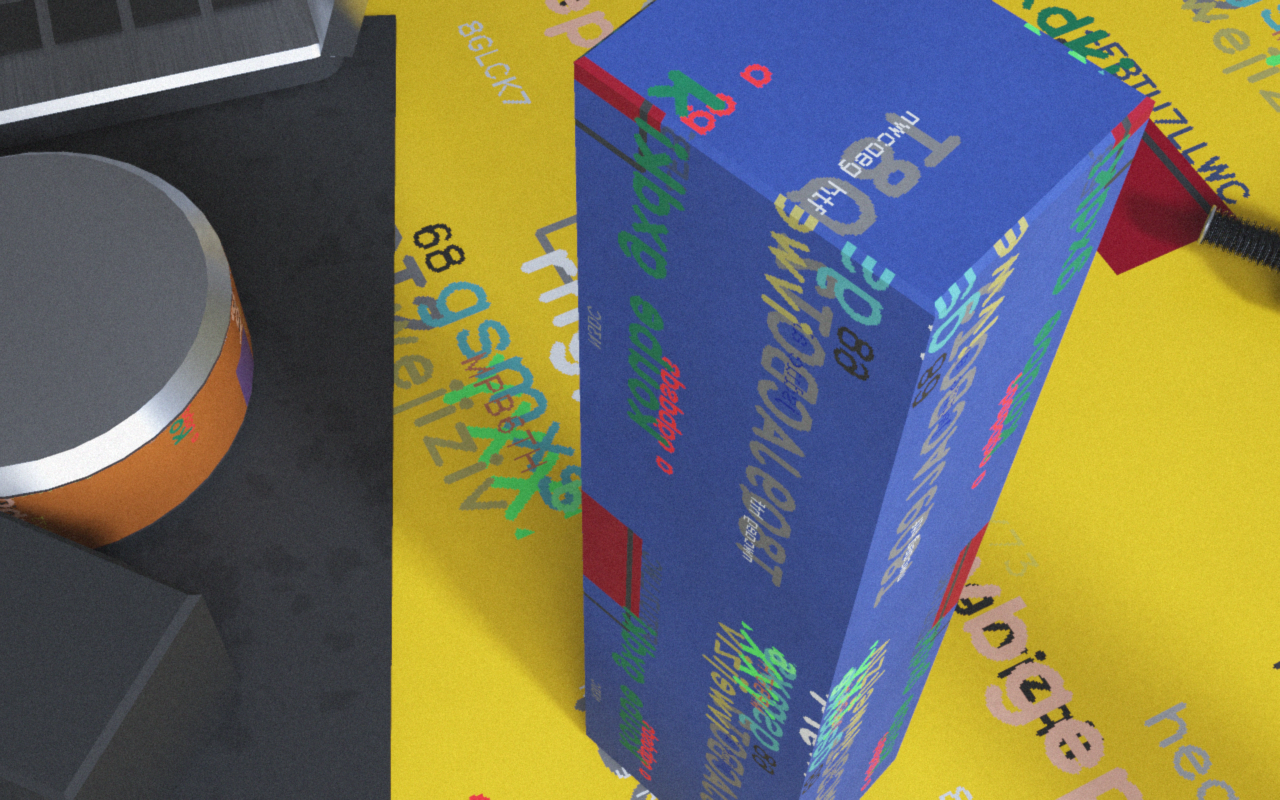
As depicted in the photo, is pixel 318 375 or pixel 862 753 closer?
pixel 862 753

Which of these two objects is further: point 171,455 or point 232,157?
point 232,157

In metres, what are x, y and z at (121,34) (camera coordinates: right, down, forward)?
(-0.125, -0.088, 0.417)

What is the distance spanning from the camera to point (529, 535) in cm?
36.2

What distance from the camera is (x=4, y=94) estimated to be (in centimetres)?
40.6

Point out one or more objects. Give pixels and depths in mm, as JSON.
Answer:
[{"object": "box", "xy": [811, 360], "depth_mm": 185}]

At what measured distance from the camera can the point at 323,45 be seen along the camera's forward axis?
1.359 feet

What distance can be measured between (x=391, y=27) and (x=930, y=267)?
0.296m

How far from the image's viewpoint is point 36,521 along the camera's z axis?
0.336 m

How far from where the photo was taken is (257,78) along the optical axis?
0.417 metres

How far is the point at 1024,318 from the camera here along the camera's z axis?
0.632 ft

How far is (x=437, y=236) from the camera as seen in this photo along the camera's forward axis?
404mm

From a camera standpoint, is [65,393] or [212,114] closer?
[65,393]

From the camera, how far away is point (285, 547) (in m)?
0.357

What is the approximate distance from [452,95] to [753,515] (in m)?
0.234

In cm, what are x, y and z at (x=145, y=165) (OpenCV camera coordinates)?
(-11.7, -5.5, 41.1)

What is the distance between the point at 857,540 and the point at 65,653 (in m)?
0.158
